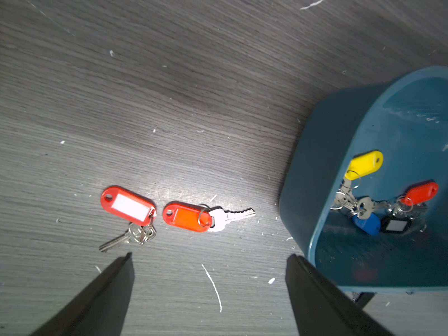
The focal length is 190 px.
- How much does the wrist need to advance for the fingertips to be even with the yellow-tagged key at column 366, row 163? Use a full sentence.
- Along the tool axis, the yellow-tagged key at column 366, row 163 sits beyond the tool tip by 110 mm.
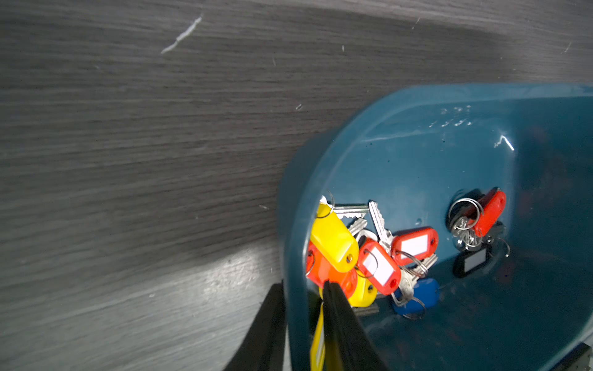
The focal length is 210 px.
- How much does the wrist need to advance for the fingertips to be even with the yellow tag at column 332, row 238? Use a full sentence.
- Along the tool axis, the yellow tag at column 332, row 238 sits beyond the tool tip by 24 mm.
